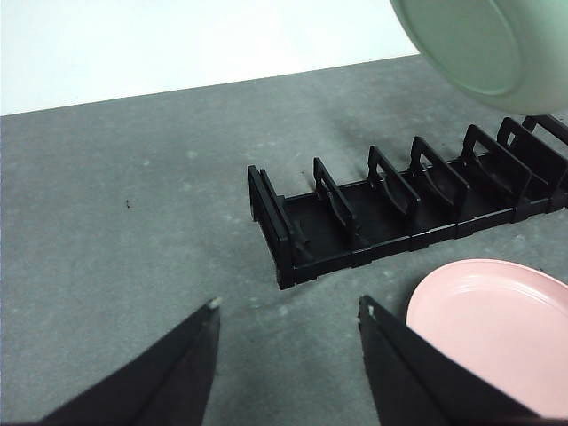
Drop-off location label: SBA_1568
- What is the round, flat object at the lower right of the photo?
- A pink plate
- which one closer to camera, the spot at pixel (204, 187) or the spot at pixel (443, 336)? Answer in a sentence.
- Of the spot at pixel (204, 187) and the spot at pixel (443, 336), the one in front from the camera's view is the spot at pixel (443, 336).
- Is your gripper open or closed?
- It's open
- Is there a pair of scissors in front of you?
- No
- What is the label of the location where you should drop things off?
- The drop-off location label is SBA_1568.
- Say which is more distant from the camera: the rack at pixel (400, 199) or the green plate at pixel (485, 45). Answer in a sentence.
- Checking the rack at pixel (400, 199) against the green plate at pixel (485, 45), the farther from the camera turns out to be the rack.
